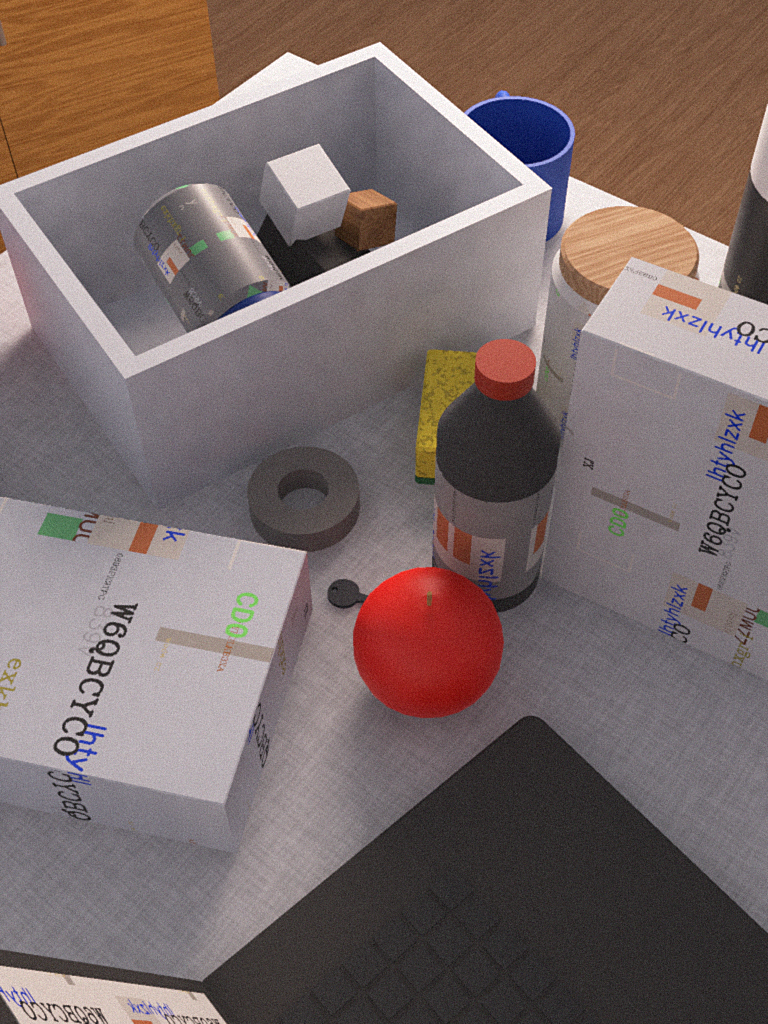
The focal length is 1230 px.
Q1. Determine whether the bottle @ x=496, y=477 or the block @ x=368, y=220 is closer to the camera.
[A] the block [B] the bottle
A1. B

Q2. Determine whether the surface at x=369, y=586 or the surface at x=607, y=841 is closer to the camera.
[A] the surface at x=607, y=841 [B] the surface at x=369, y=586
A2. A

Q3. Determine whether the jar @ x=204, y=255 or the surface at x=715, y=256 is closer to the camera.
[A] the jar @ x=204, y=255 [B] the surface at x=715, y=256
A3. A

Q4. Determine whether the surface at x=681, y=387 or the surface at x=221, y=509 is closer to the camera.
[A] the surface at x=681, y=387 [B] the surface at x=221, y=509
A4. A

